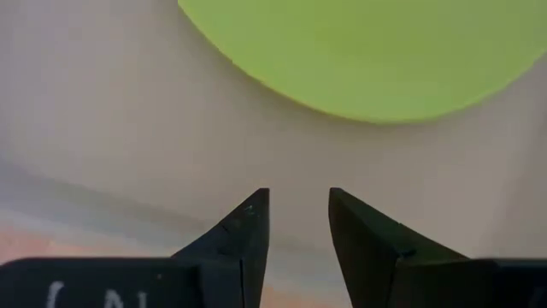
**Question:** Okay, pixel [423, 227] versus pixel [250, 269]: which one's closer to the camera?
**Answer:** Pixel [250, 269].

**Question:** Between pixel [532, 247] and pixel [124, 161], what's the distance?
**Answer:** 0.242 meters.

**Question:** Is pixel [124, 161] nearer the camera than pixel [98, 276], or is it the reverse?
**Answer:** Pixel [98, 276].

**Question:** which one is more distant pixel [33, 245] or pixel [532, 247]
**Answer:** Pixel [532, 247].

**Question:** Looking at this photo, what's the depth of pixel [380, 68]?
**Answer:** 0.154 meters.

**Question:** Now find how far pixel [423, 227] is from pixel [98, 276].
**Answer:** 0.176 meters.

